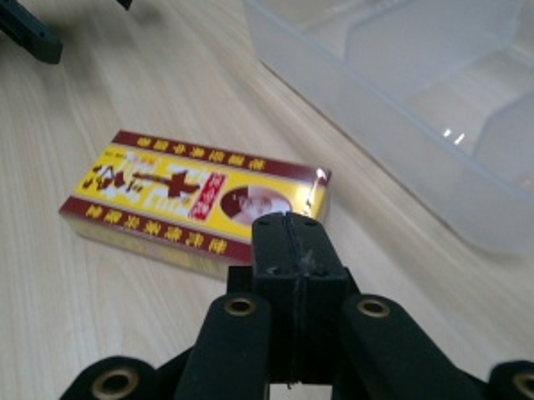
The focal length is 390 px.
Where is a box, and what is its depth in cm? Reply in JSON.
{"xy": [170, 199], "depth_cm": 18.2}
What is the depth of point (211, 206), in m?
0.18
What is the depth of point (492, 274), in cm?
16.6
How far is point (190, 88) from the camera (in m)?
0.27
